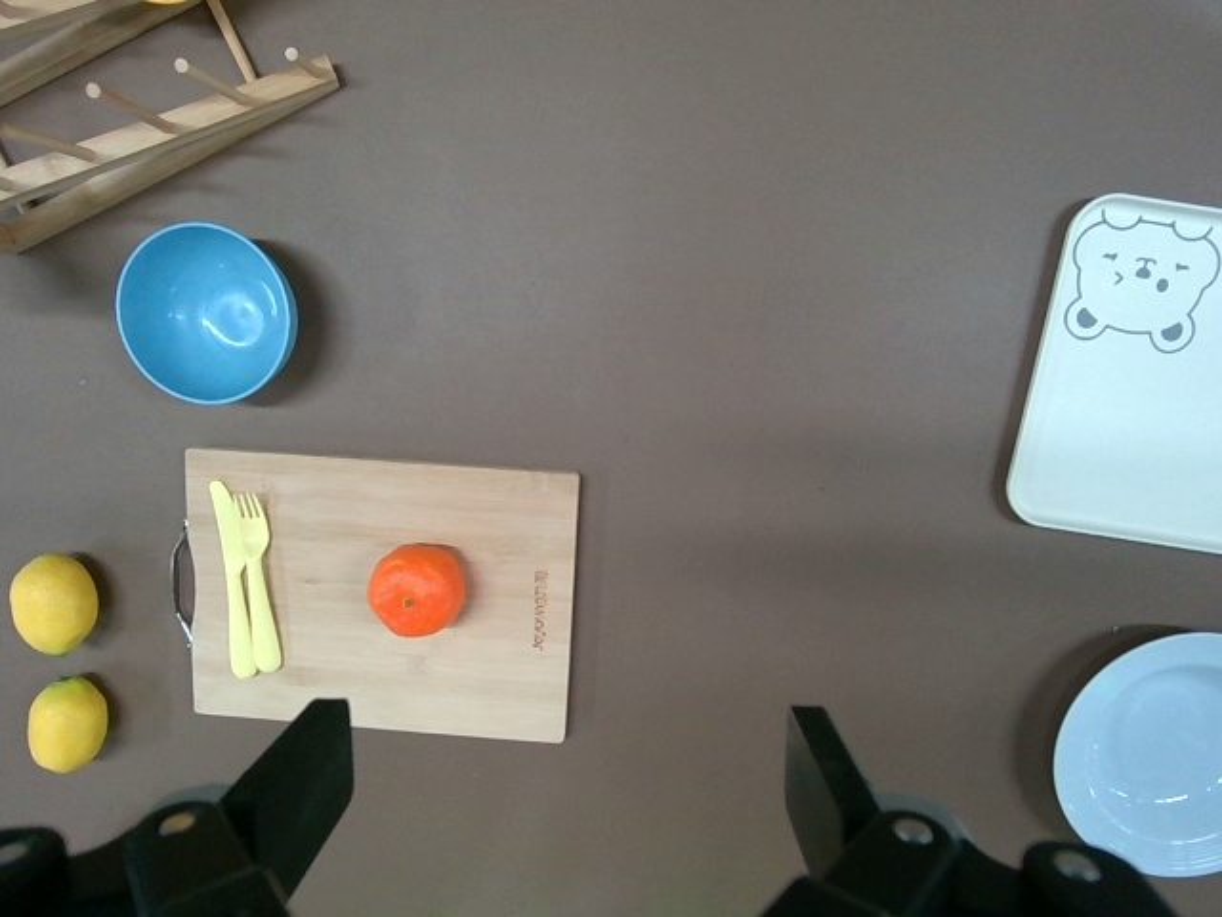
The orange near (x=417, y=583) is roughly 7cm across.
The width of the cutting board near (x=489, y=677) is 33cm.
